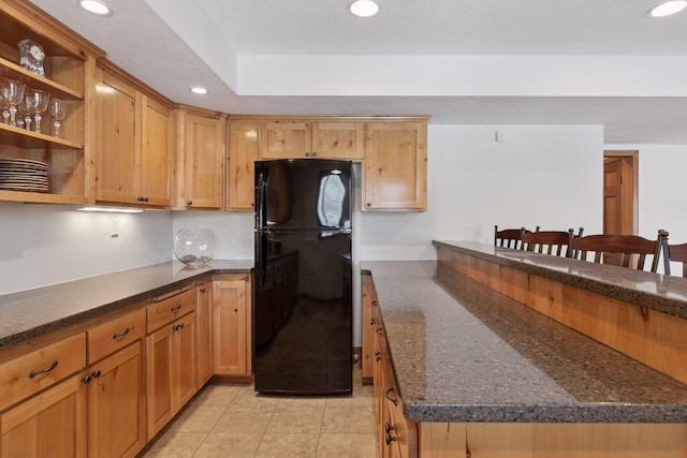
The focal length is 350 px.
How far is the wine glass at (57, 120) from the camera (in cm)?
172.7
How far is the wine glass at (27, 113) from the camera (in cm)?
159.2
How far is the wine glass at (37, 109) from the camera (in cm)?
161.6
